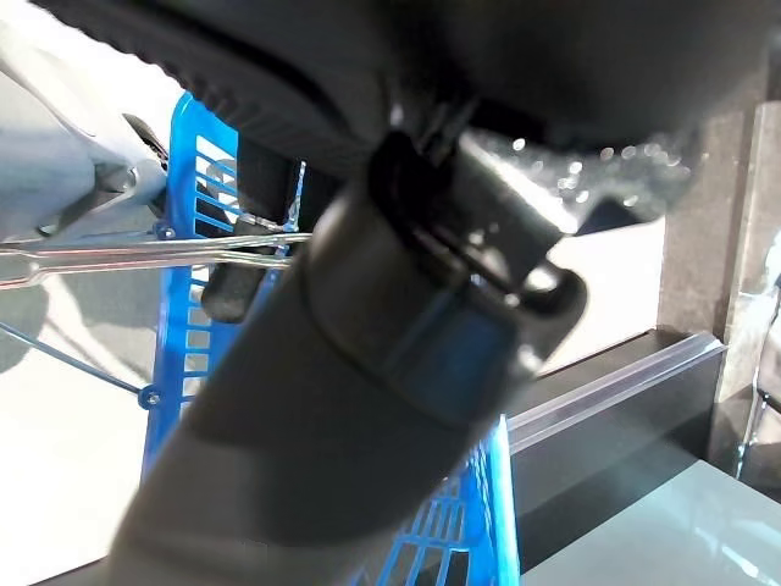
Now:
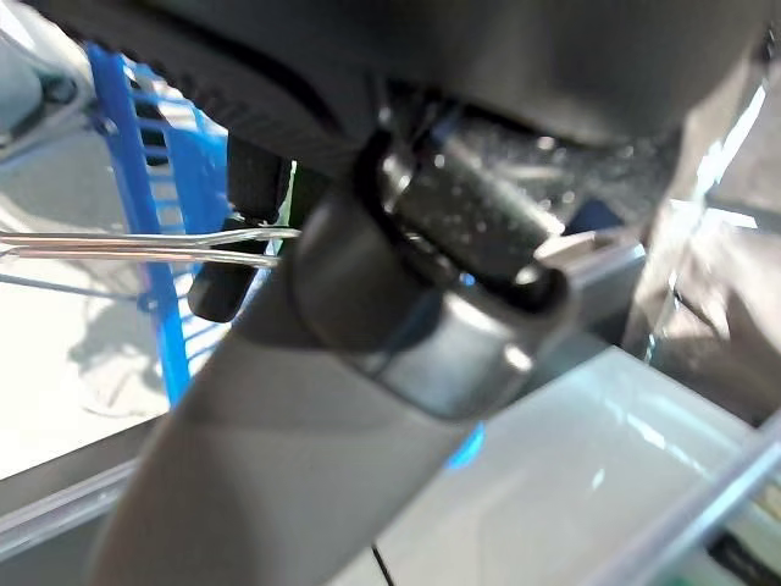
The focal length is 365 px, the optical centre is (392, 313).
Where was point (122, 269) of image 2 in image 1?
hidden
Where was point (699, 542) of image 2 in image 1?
out of view
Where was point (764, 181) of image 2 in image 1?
out of view
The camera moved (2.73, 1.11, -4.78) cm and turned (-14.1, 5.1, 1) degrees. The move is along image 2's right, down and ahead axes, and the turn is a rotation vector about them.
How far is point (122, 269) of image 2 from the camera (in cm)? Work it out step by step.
In image 1: hidden, so can't triangulate
Estimated depth ~ 48.2 cm
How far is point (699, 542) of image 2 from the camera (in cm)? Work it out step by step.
In image 1: out of view, so can't triangulate
Estimated depth ~ 40.1 cm
